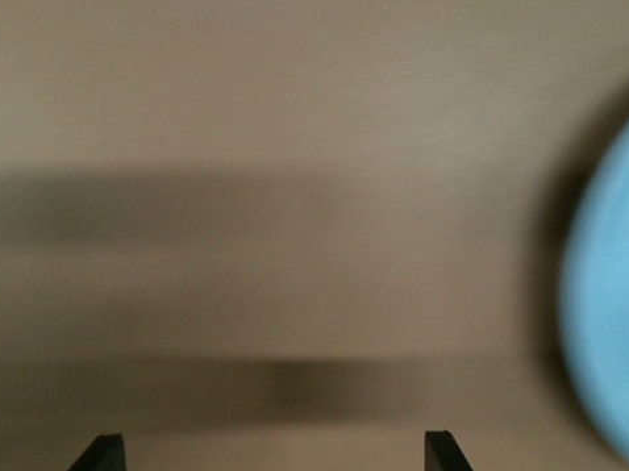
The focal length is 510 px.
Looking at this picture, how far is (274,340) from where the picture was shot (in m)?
0.217

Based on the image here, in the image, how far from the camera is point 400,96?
0.682ft

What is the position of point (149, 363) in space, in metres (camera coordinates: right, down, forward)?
(-0.071, 0.055, 0.216)

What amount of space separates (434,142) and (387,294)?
0.066 metres

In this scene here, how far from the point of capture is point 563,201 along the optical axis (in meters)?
0.214

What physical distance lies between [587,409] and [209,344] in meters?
0.171

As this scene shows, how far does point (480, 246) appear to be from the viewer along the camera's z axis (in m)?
0.216

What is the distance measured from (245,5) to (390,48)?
5.9 cm

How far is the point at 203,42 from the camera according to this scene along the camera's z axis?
0.202 meters

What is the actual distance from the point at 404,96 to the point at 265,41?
60 mm

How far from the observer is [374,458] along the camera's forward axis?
0.226 meters

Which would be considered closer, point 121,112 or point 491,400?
point 121,112

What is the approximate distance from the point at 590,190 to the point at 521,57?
60 millimetres

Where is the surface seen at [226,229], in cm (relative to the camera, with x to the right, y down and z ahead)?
(-3.6, -0.2, 21.1)

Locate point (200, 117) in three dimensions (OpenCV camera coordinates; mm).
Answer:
(-46, -47, 206)

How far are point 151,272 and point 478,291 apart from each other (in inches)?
5.45

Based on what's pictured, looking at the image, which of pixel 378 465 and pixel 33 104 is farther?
pixel 378 465

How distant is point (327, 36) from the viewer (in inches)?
8.04

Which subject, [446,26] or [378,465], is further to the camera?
[378,465]

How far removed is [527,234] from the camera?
0.216 m

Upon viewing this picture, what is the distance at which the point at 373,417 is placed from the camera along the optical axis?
0.732ft
